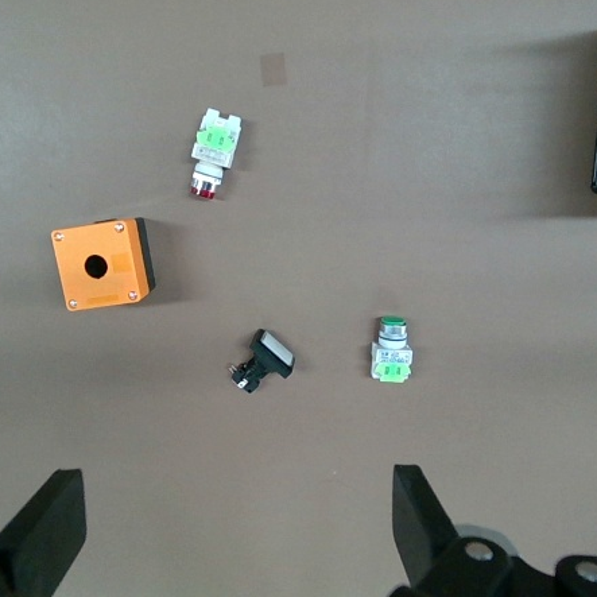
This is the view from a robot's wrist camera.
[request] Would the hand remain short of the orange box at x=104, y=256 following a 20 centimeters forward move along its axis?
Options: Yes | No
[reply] Yes
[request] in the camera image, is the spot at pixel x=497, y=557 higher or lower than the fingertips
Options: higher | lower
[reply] lower
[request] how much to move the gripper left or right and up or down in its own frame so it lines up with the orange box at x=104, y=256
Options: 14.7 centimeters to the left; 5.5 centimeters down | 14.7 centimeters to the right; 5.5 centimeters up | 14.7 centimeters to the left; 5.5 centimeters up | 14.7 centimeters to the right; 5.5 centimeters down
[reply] 14.7 centimeters to the left; 5.5 centimeters up
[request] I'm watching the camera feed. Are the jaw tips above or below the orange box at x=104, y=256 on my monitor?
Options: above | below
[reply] below
